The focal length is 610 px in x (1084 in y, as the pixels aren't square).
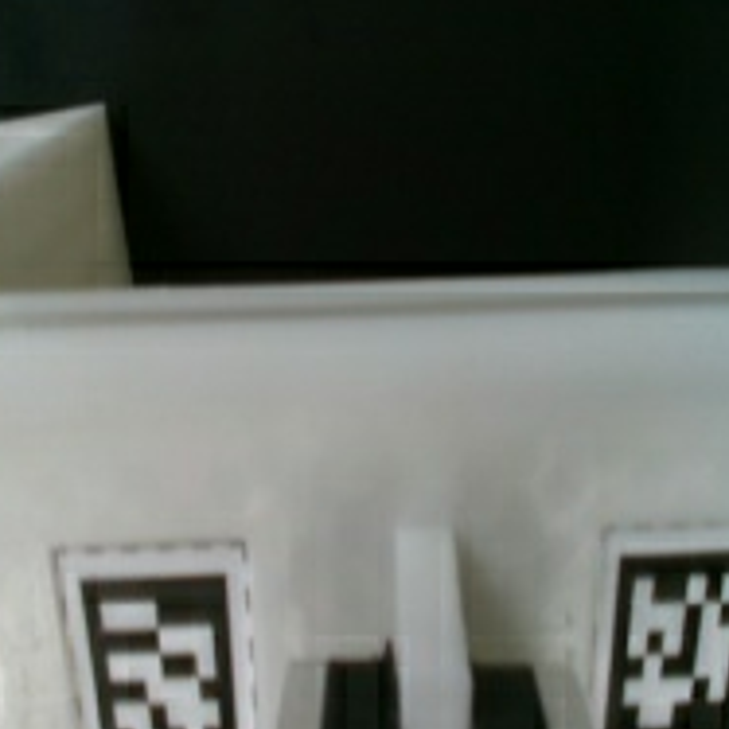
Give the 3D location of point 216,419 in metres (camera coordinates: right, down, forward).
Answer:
(-0.024, 0.005, 0.102)

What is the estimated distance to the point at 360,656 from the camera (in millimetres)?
111

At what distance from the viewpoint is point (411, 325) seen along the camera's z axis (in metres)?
0.098

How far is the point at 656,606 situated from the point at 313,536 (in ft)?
0.202

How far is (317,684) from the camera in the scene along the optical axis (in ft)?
0.340

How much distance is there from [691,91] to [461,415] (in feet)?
0.211

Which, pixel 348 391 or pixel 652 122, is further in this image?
pixel 652 122

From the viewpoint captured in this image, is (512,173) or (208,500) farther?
(512,173)

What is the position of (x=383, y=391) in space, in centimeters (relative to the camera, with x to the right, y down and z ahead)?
(0.3, 0.3, 10.0)

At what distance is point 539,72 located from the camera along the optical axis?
0.124m

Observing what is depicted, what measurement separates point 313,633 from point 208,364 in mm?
33

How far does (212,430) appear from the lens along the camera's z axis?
0.103 m

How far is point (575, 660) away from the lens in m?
0.111

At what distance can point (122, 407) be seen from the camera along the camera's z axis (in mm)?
102

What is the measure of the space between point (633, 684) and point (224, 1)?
10.9 cm

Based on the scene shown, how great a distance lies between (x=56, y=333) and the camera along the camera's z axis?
0.100 metres

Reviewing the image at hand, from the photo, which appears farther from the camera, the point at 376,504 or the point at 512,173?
the point at 512,173

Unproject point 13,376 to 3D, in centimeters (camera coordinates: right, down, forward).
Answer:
(-5.6, 0.1, 10.1)

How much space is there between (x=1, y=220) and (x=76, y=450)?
33 mm

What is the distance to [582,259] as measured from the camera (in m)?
0.131

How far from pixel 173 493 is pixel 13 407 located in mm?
26
